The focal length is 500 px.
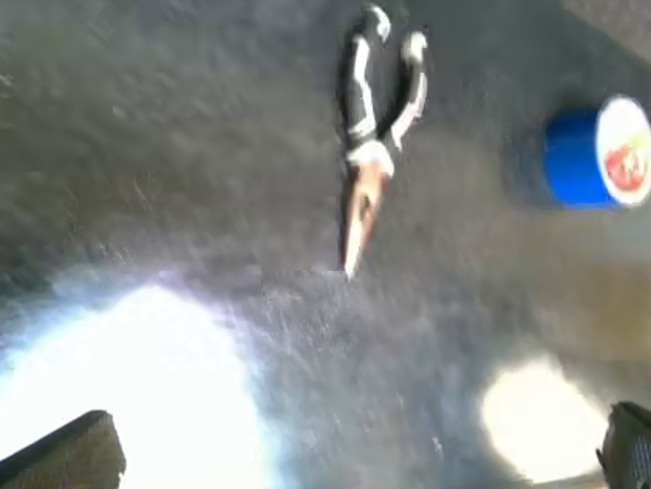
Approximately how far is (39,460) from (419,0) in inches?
14.22

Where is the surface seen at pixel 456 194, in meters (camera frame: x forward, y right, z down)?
(0.368, 0.098, -0.037)

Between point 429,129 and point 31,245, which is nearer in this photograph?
point 31,245

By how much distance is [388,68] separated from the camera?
1.110ft

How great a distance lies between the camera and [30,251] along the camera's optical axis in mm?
232

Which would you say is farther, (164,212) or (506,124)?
(506,124)

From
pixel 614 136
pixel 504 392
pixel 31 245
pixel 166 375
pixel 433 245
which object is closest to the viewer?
pixel 31 245

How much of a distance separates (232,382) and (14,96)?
0.174m

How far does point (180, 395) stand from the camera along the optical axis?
0.264 m

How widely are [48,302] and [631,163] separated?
44.7cm

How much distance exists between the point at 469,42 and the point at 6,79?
302 millimetres

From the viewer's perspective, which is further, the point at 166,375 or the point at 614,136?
the point at 614,136

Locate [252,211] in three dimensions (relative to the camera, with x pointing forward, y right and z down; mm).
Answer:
(287, -41, -19)

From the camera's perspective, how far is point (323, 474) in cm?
30.6

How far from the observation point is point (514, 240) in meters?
0.401

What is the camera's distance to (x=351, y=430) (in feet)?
1.040

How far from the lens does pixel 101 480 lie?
0.299 feet

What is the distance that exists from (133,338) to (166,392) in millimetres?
33

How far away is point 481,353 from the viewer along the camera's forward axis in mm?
379

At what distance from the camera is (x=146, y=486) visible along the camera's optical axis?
254 millimetres

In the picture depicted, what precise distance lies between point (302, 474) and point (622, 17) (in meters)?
0.465

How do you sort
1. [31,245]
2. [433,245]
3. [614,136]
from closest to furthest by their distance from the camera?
[31,245]
[433,245]
[614,136]

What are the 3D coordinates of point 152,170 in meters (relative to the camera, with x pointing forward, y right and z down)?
(0.260, -0.087, -0.037)
